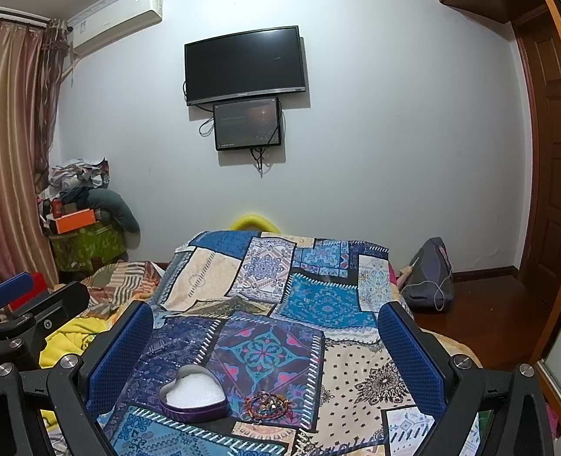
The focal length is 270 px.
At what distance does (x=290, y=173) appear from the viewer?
1611mm

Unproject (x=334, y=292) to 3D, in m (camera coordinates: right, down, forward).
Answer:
(0.169, 0.199, 0.811)

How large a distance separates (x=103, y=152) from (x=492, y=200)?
9.633ft

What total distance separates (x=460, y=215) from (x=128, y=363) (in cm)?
197.7

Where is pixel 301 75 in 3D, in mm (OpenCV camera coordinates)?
(131, -878, 1371)

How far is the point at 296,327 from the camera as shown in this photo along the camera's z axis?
524mm

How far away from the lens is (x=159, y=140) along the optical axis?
1629mm

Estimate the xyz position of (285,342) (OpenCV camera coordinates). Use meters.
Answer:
(0.011, 0.213, 0.471)

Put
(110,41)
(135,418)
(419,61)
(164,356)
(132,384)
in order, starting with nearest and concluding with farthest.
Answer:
(135,418)
(132,384)
(164,356)
(419,61)
(110,41)

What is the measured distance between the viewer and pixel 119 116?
160.1 centimetres

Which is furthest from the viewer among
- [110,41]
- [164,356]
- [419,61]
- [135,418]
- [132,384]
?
[110,41]

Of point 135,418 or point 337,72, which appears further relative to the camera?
point 337,72

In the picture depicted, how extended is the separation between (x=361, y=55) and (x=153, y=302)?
1.685m

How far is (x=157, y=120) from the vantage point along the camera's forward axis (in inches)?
62.69

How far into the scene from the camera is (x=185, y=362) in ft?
1.365

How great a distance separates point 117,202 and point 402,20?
231.1cm

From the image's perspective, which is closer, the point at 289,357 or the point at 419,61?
the point at 289,357

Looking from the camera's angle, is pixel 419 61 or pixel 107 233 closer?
pixel 419 61

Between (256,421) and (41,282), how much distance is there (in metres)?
1.352

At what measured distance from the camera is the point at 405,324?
0.321ft

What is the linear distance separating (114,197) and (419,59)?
2245mm

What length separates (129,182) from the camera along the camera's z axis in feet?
5.677

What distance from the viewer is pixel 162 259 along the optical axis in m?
1.874
